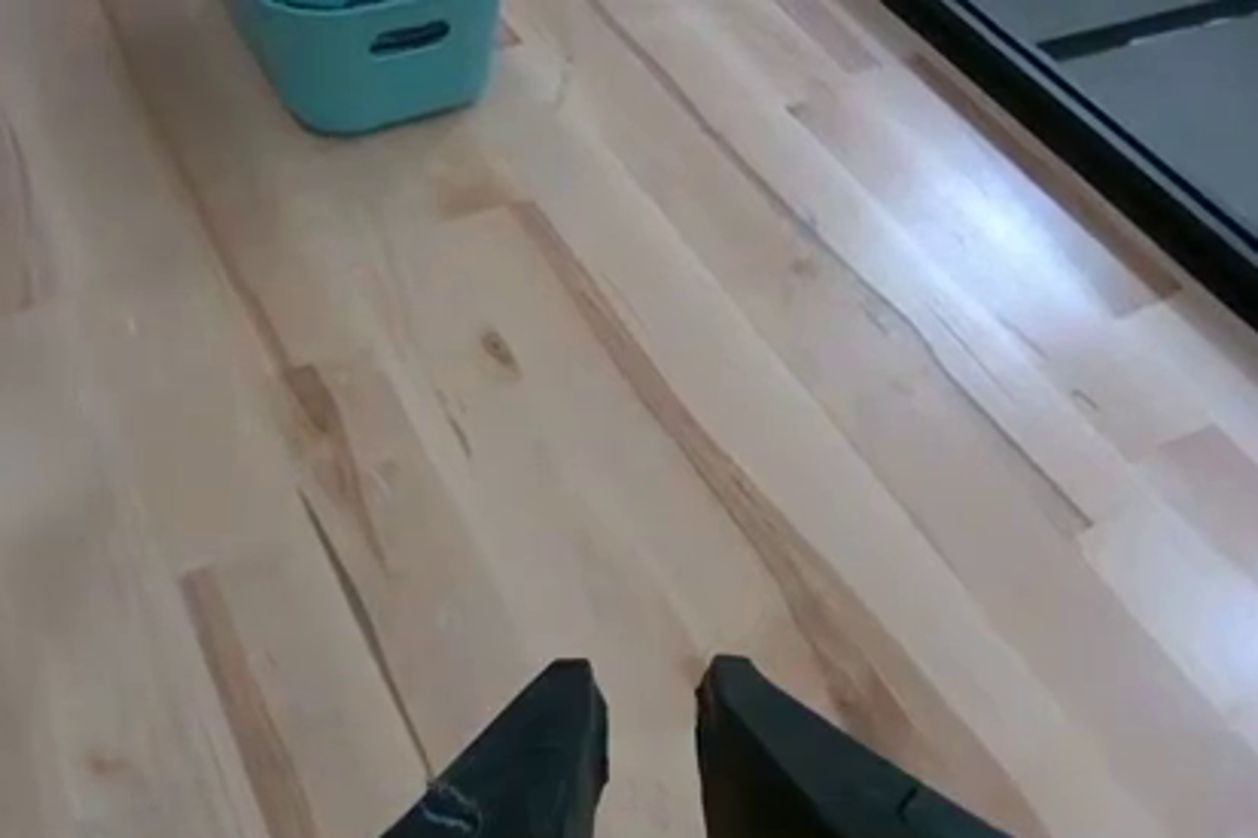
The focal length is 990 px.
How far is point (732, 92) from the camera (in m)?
0.443
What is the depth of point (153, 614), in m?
0.290
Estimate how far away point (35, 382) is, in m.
0.331
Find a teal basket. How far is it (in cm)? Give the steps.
Pixel: (373, 65)
Opposite edges: (263, 67), (488, 67)
Apparent span = 488 - 263 = 225 px
True span ≈ 9.0 cm
Distance = focal length × true span / apparent span = 990 × 9.0 / 225 = 39.6 cm
